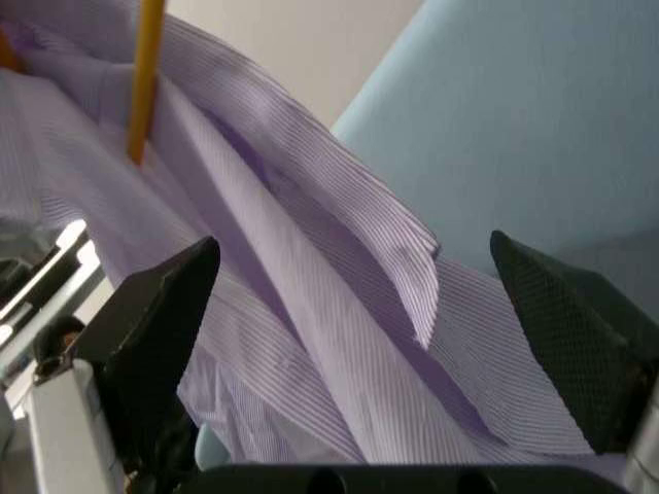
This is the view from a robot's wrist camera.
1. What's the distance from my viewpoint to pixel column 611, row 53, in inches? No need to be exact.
16 inches
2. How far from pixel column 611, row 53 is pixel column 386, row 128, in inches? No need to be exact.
13 inches
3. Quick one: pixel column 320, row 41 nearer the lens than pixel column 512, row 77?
no
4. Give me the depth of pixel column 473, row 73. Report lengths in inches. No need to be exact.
20 inches
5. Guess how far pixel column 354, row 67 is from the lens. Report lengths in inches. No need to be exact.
27 inches
